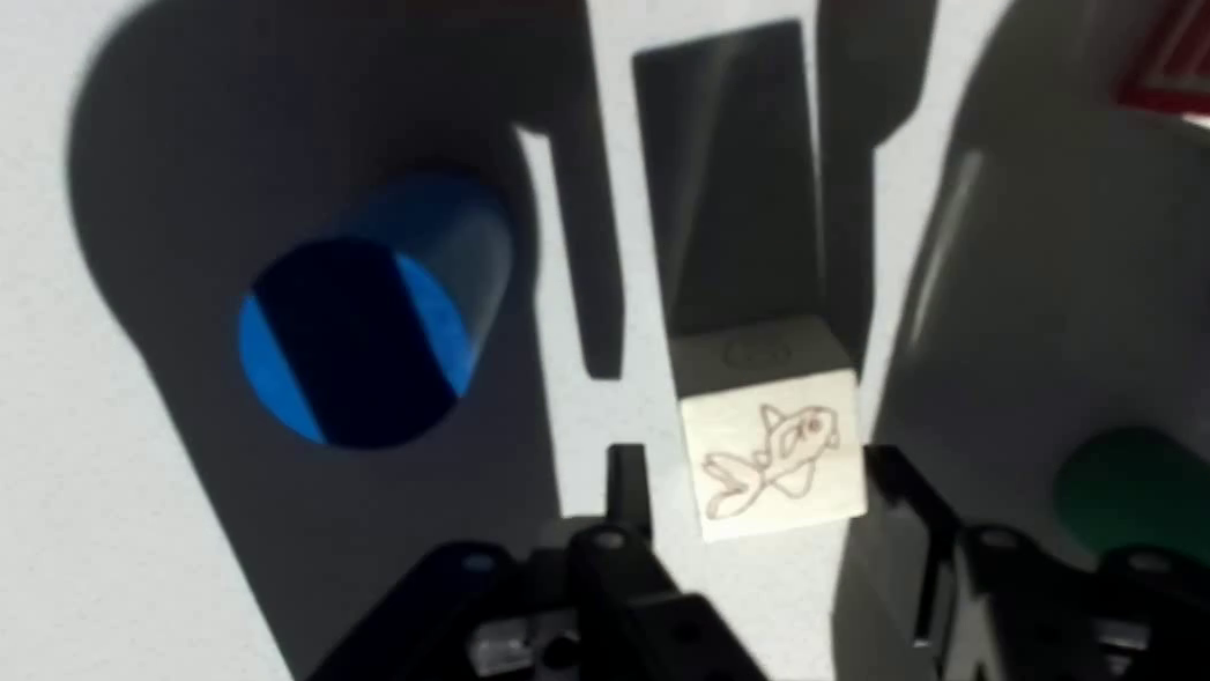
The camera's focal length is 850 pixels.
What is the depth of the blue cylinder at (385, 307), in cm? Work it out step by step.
Actual size ≈ 2.6 cm
Opposite edges: (332, 230), (452, 405)
Size in the image = sqrt((452 - 332)^2 + (405 - 230)^2) = 212 px
Distance = focal length * actual size / size in the image = 850 * 2.6 / 212 = 10.4 cm
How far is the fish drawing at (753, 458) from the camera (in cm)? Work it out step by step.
Actual size ≈ 2.4 cm
Opposite edges: (705, 472), (838, 435)
Size in the image = sqrt((838 - 705)^2 + (472 - 435)^2) = 138 px
Distance = focal length * actual size / size in the image = 850 * 2.4 / 138 = 14.8 cm
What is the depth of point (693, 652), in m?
0.093
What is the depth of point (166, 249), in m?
0.162
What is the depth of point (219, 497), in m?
0.186
